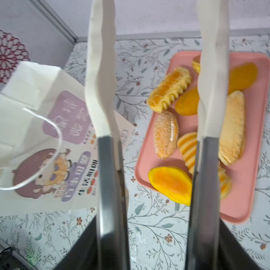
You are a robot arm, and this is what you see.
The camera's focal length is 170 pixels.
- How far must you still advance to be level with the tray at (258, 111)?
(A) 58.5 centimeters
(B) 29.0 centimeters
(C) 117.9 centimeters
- B
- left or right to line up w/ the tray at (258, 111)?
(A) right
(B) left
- A
